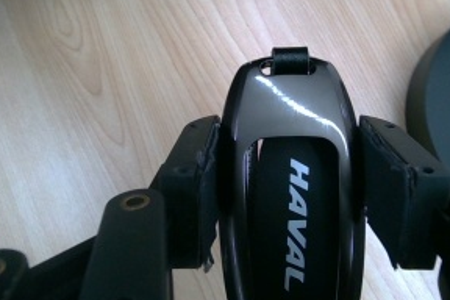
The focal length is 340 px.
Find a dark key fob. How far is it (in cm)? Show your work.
Location: (291, 219)
Edges: (221, 178), (357, 178)
Size in pixels = 357 - 221 = 136 px
Physical size: about 3.3 cm
Distance = focal length * physical size / size in pixels = 340 * 3.3 / 136 = 8.2 cm
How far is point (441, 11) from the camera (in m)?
0.239
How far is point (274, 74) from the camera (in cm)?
8.6
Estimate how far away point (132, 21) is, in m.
0.243
